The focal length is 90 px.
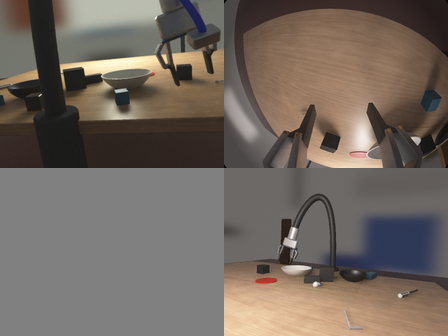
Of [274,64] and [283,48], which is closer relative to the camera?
[283,48]

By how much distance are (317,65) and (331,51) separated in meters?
0.035

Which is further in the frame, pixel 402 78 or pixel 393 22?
pixel 402 78

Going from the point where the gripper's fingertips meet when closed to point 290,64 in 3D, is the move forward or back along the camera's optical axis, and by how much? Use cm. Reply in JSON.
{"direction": "forward", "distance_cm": 3.5}

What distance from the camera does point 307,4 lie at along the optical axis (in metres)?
0.564

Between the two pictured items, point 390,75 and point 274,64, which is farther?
point 274,64

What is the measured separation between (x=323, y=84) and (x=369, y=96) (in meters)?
0.083

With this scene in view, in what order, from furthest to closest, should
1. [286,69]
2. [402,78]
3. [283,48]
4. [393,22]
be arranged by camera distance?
[286,69]
[283,48]
[402,78]
[393,22]

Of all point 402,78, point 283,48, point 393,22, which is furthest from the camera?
point 283,48

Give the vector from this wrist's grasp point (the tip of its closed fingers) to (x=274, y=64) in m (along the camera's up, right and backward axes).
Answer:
(0.082, -0.156, -0.048)

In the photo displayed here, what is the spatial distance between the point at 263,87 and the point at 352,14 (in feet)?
1.089

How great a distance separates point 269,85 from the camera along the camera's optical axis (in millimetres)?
208

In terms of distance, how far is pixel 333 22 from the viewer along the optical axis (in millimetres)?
102

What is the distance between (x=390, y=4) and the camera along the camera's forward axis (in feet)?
1.310

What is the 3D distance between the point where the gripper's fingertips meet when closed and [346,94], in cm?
3.8

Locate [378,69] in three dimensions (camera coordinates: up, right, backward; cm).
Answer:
(2.2, 6.4, -11.6)

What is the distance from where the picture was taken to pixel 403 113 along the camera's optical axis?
13.5 cm

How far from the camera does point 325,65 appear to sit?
5.33 inches

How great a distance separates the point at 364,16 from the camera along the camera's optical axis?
8.7cm

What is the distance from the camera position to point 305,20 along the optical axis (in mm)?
108

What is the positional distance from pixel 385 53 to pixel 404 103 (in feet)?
0.349

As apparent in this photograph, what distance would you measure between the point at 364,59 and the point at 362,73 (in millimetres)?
23

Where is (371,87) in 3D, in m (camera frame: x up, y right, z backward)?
(-0.007, 0.058, -0.132)

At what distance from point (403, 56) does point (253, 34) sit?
0.383m

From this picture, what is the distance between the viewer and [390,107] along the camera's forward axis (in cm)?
13.7

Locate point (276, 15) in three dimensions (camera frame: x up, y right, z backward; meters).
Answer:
(0.892, -0.778, -0.663)

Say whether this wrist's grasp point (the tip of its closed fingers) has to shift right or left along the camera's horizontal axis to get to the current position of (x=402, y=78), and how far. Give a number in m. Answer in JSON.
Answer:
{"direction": "right", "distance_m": 0.100}
